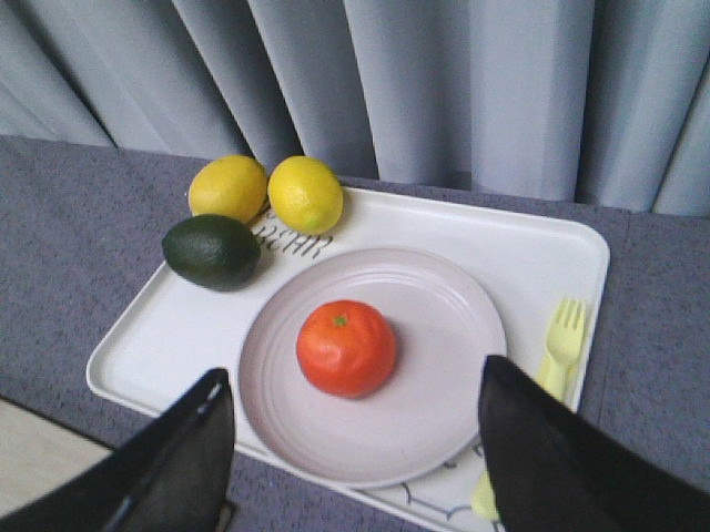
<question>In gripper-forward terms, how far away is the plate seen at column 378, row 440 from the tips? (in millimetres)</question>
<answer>209</answer>
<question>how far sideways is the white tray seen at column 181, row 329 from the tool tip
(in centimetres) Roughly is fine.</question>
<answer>15 to the left</answer>
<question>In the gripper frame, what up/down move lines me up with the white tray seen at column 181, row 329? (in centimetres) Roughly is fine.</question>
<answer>16 down</answer>
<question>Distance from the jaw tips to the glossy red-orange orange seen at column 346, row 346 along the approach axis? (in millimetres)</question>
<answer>220</answer>
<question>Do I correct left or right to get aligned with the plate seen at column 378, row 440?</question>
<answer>right</answer>
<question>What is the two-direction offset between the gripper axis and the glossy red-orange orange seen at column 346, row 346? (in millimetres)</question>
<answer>6 to the left and 114 down</answer>
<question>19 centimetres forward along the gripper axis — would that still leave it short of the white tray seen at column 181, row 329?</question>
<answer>yes</answer>
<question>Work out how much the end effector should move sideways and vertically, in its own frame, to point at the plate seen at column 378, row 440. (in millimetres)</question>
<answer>16 to the right and 182 down</answer>
